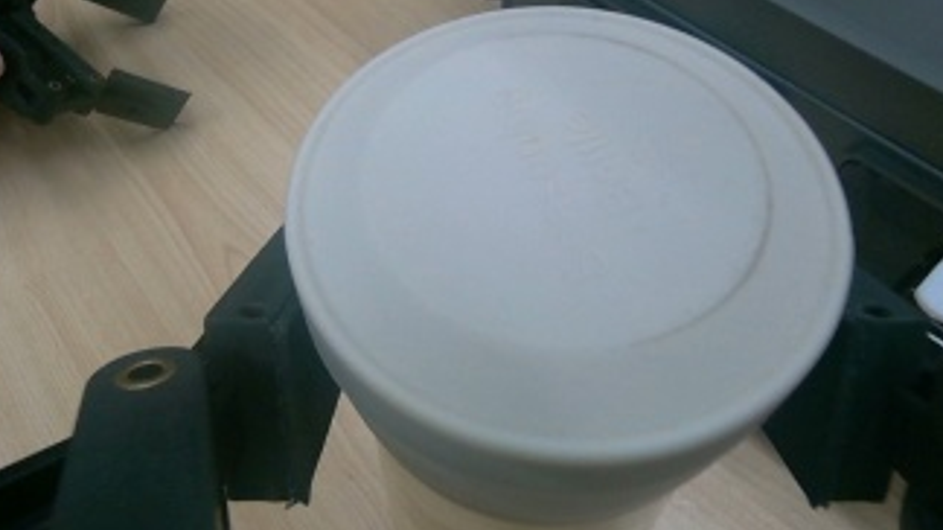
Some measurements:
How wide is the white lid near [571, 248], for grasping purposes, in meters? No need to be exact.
about 0.06 m
